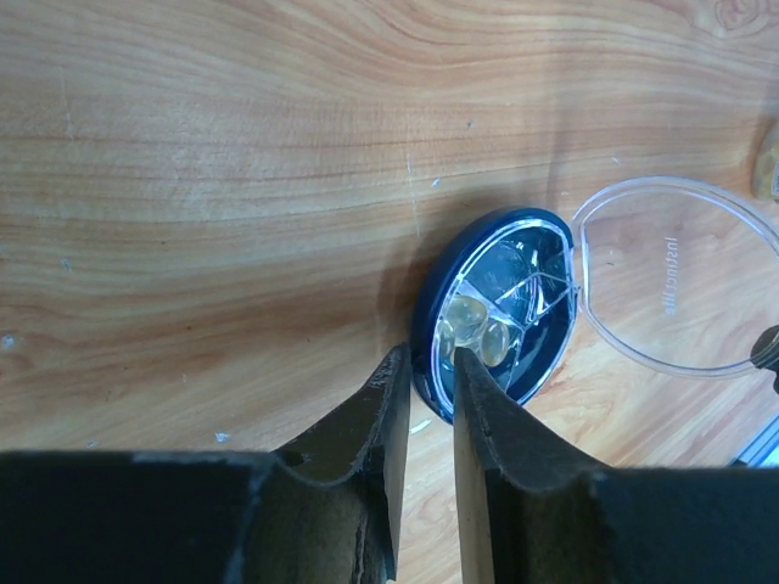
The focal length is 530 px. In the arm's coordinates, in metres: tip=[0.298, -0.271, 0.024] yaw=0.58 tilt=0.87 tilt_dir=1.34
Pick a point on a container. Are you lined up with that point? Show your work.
Container: pixel (668, 262)
Where the gripper would land, going straight down: (423, 354)
Gap right in the image ~ 0.176 m
Gap up in the image ~ -0.005 m, ignoring height (the point only appears above the landing spot because of the viewpoint)
Image right, in the arm's axes = (cos(yaw), sin(yaw)) = (cos(0.58), sin(0.58)) = (0.836, 0.548)
Image up, in the arm's axes = (-sin(yaw), cos(yaw)) = (-0.548, 0.836)
Move = gap right * image right + gap up * image up = 0.176 * (0.836, 0.548) + (-0.005) * (-0.548, 0.836) = (0.150, 0.092) m
New position = tip + move = (0.298, -0.271) + (0.150, 0.092) = (0.448, -0.179) m
Distance to move = sqrt(0.150**2 + 0.092**2) = 0.176 m
Lined up (within 0.02 m)? 0.176 >= 0.02, so no
